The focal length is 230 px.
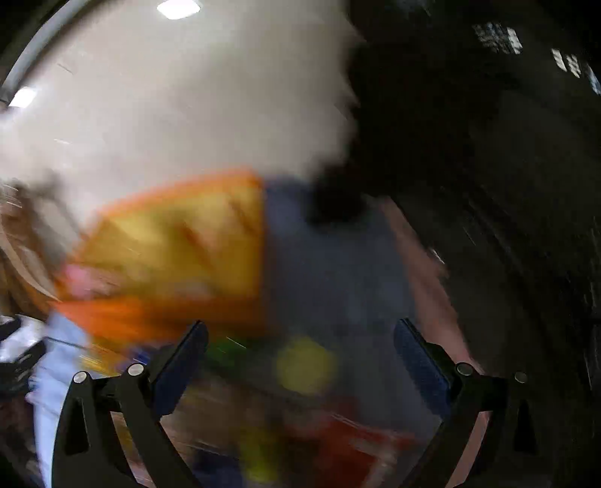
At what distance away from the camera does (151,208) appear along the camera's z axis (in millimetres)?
326

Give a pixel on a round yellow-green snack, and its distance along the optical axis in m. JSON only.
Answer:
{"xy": [304, 364], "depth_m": 0.248}

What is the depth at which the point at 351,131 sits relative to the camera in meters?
0.265

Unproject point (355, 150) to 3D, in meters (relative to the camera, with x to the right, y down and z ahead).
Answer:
(0.073, -0.145, 0.285)

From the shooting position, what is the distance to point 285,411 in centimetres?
21.0

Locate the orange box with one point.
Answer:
(162, 312)

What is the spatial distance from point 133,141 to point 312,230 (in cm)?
37.9

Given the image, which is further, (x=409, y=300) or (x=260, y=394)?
(x=409, y=300)

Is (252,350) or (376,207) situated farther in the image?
(376,207)

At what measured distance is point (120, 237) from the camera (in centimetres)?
35.4

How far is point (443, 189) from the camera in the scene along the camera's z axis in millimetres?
267

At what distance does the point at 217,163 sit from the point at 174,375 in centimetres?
37.9

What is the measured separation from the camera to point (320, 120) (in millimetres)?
325

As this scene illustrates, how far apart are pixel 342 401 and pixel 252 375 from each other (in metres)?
0.108

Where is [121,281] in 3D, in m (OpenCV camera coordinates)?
(-0.335, 0.046, 0.332)

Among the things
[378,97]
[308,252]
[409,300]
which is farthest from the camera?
[308,252]

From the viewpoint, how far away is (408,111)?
24.0cm

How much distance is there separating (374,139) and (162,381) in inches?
12.95

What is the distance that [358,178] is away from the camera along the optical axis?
317 millimetres
